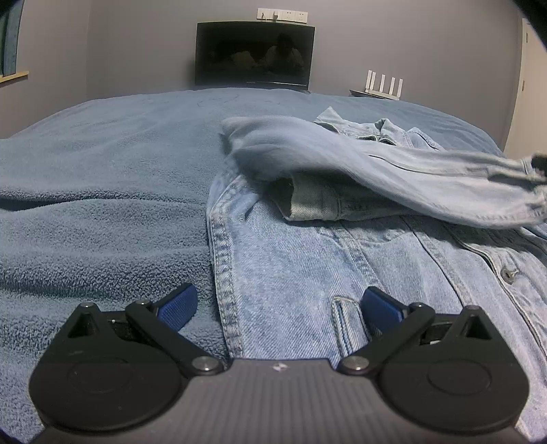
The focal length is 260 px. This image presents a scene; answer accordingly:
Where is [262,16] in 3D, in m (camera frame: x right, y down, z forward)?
(-0.103, -1.466, 1.341)

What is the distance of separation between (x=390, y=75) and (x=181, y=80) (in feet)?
5.137

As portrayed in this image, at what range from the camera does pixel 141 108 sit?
51.4 centimetres

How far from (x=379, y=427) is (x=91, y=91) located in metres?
2.357

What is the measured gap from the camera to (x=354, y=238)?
0.579 ft

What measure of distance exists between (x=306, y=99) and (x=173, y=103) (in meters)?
0.397

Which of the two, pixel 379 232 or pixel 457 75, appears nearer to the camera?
pixel 379 232

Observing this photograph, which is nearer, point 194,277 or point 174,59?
point 194,277

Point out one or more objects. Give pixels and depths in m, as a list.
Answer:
- jacket [342, 266]: 0.156 m
- blue fleece blanket [103, 205]: 0.146 m

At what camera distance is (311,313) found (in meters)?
0.127

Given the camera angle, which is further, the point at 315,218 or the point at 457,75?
the point at 457,75

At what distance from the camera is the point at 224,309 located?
11.9cm

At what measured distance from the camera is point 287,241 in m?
0.169

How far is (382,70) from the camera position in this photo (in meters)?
1.567

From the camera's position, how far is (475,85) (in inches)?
61.36

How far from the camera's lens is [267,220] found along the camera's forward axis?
183 mm

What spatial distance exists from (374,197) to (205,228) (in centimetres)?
13.0

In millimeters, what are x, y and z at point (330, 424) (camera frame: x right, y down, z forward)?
(11, 40, 40)
